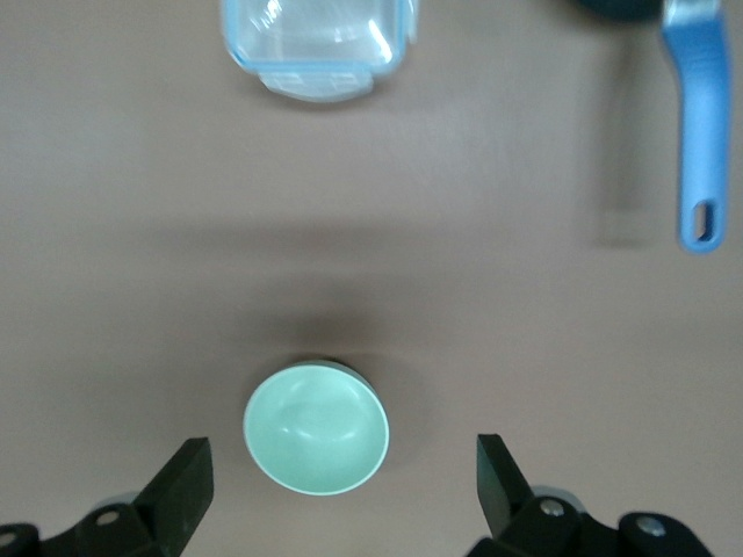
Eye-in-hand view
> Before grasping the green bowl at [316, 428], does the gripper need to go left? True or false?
true
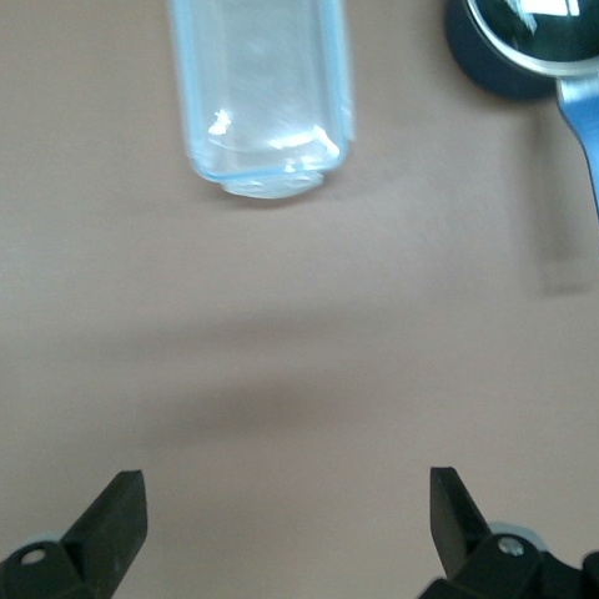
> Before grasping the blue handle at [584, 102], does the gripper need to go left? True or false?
false
